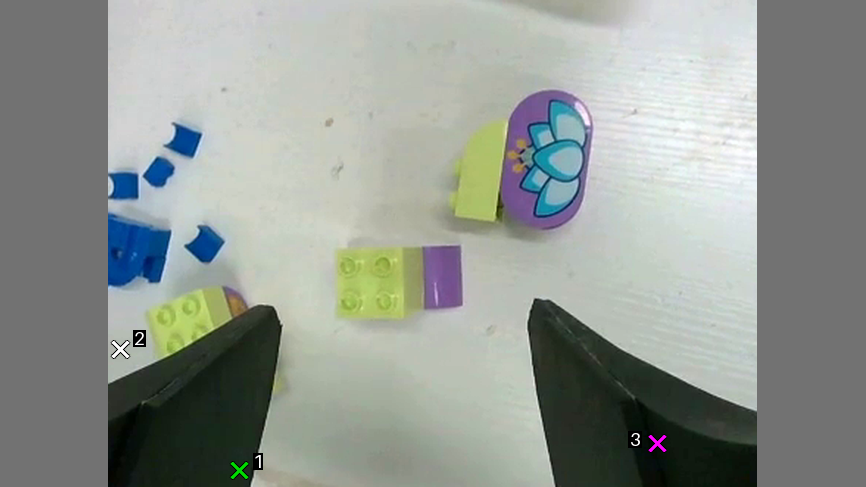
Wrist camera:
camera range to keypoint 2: 35.2 cm
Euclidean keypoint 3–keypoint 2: 36.0 cm
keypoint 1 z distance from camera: 11.8 cm
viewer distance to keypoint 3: 6.9 cm
